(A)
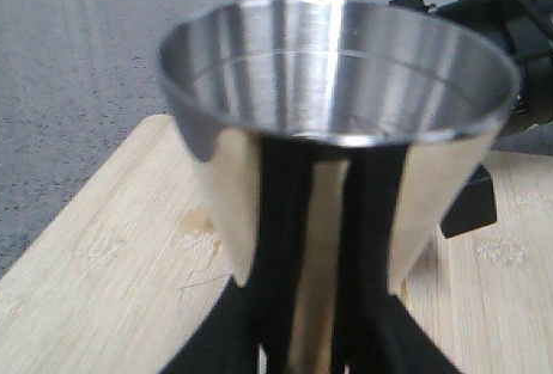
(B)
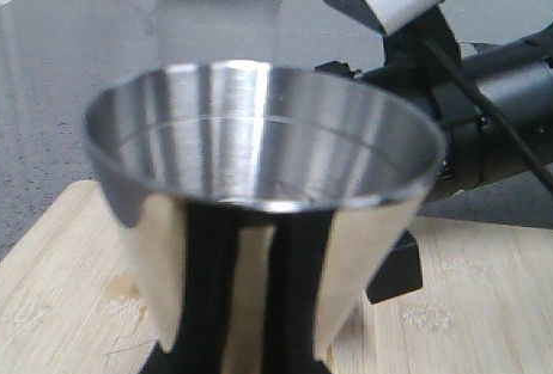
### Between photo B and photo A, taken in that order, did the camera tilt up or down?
down

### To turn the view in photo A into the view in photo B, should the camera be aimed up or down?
up

